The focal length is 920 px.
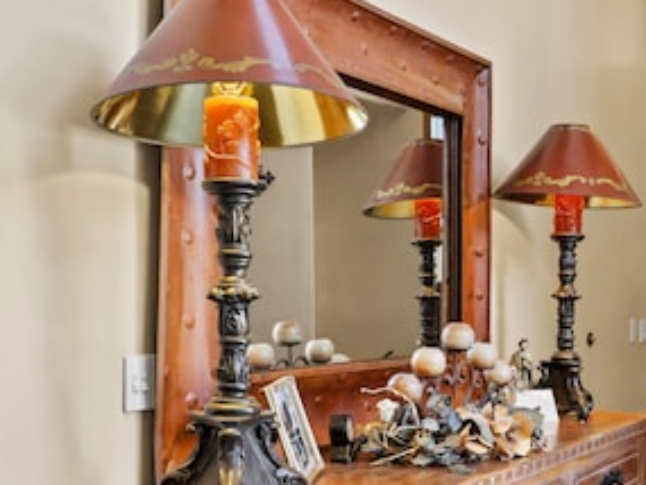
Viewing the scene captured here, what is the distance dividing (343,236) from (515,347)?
1.17m

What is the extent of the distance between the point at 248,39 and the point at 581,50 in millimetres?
2728

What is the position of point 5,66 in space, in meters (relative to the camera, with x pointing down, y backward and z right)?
(-0.31, -1.76, -0.57)

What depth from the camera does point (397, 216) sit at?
107 inches

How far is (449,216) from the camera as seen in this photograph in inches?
117

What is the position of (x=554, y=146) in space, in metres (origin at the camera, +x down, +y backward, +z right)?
(-0.33, -3.09, 0.79)

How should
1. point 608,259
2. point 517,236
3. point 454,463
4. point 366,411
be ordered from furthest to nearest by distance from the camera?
point 608,259
point 517,236
point 366,411
point 454,463

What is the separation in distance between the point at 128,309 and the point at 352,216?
795mm

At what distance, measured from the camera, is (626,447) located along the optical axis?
2822 mm

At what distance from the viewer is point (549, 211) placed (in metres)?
3.67

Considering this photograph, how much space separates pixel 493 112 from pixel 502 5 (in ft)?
1.38

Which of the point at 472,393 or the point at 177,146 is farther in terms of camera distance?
the point at 472,393

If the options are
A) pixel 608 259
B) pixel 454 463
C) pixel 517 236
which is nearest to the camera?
pixel 454 463

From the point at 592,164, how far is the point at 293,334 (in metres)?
1.34

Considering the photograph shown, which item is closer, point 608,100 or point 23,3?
point 23,3

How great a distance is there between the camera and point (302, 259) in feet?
7.65

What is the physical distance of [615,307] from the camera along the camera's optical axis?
13.8 feet

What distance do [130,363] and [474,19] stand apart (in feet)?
6.26

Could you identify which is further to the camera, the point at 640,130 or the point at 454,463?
the point at 640,130

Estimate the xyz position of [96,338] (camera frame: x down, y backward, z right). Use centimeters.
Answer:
(19, -186, -44)

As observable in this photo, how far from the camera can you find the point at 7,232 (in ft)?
5.71

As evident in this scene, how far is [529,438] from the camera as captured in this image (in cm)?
225

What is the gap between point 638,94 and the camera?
15.1ft
